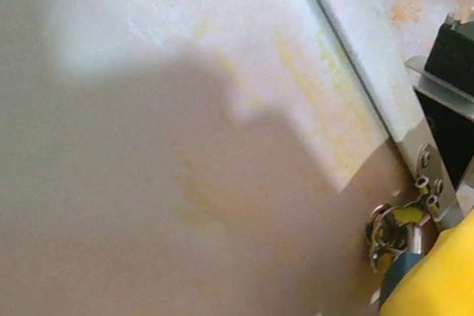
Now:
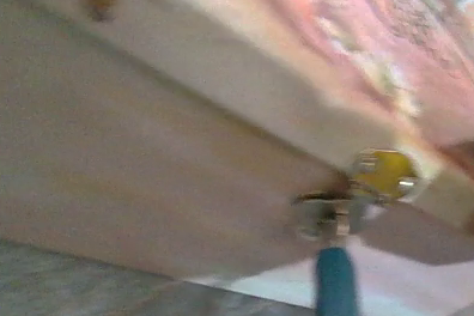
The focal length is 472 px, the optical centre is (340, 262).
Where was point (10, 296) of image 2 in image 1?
out of view
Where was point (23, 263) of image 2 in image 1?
out of view
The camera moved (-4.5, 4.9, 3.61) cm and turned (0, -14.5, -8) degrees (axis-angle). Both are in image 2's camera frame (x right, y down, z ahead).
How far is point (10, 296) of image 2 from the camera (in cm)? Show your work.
Same point in image 1: out of view, so can't triangulate
Depth ≈ 11.5 cm
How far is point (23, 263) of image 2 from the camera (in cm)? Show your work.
Same point in image 1: out of view, so can't triangulate
Depth ≈ 12.0 cm
